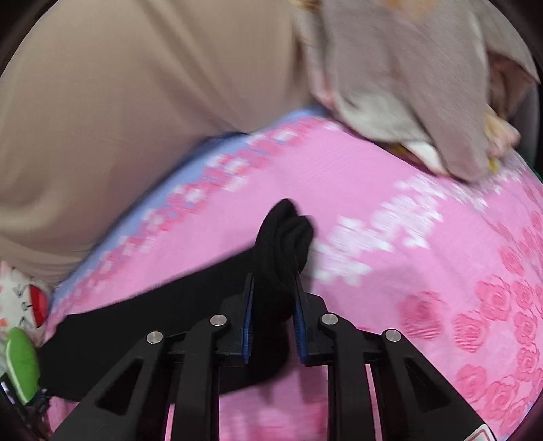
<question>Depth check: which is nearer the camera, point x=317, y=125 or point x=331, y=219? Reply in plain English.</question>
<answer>Comparing point x=317, y=125 and point x=331, y=219, the smaller distance from the camera belongs to point x=331, y=219.</answer>
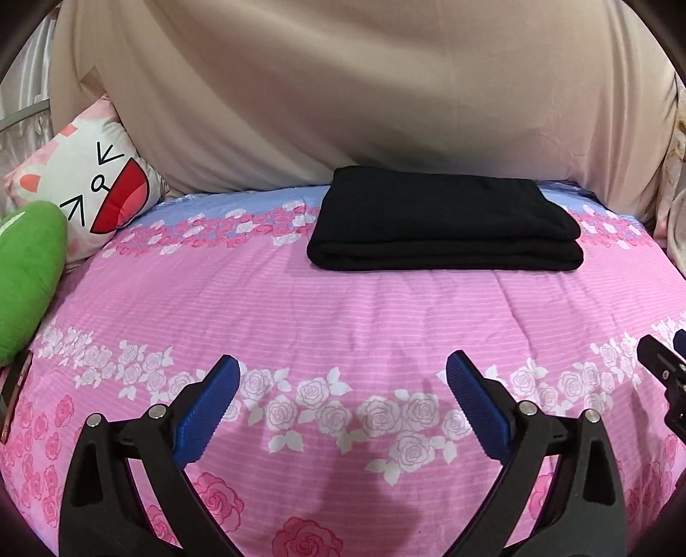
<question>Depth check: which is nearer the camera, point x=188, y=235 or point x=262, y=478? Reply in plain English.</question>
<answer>Comparing point x=188, y=235 and point x=262, y=478, the smaller distance from the camera belongs to point x=262, y=478.</answer>
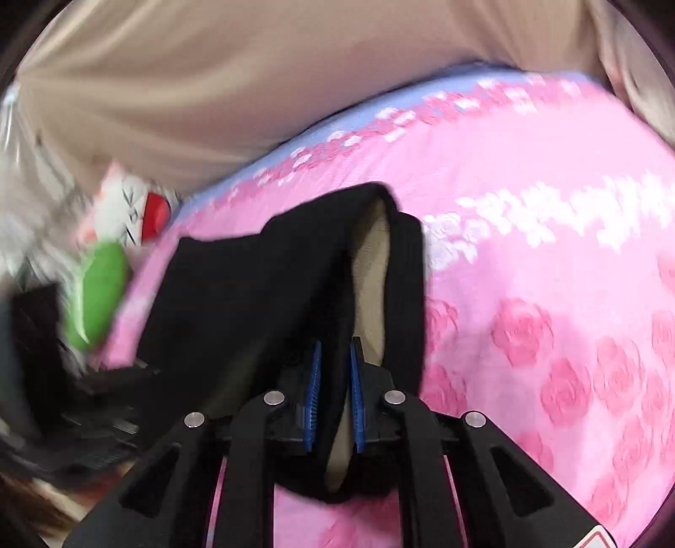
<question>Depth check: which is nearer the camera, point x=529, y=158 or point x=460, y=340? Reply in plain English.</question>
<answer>Comparing point x=529, y=158 and point x=460, y=340, the smaller distance from the camera belongs to point x=460, y=340.</answer>
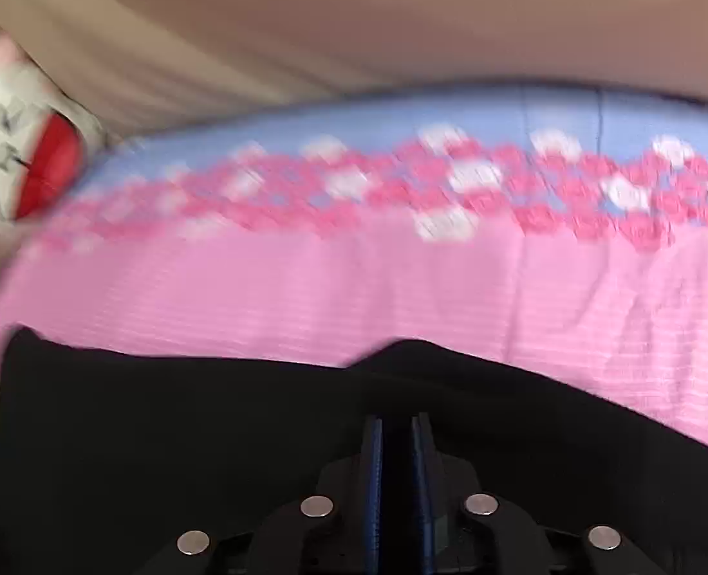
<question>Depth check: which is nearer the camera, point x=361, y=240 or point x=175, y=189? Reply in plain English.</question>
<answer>Comparing point x=361, y=240 and point x=175, y=189, the smaller distance from the camera belongs to point x=361, y=240.</answer>
